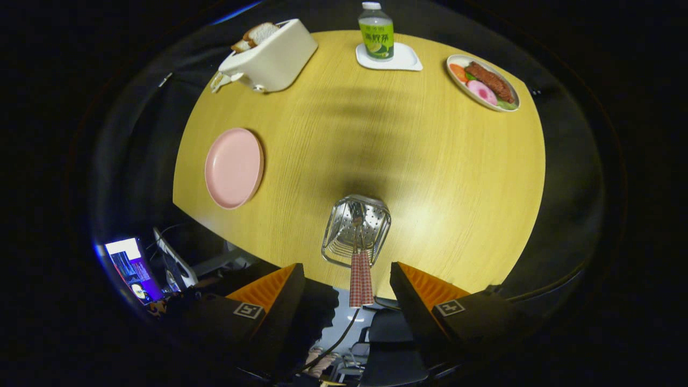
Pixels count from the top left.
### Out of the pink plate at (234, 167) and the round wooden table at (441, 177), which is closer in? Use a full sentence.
Weighing the pink plate at (234, 167) against the round wooden table at (441, 177) for camera distance, the nearer is the round wooden table.

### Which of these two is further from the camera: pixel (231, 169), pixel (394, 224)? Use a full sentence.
Of pixel (231, 169) and pixel (394, 224), the one sitting further away is pixel (231, 169).

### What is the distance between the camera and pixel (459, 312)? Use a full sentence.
Along the camera's viewing axis, pixel (459, 312) is 5.7 cm out.

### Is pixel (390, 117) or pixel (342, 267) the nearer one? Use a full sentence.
Of pixel (342, 267) and pixel (390, 117), the one nearer the lens is pixel (390, 117).

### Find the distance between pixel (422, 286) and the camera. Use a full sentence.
The z-distance from the camera to pixel (422, 286) is 9.9 cm.

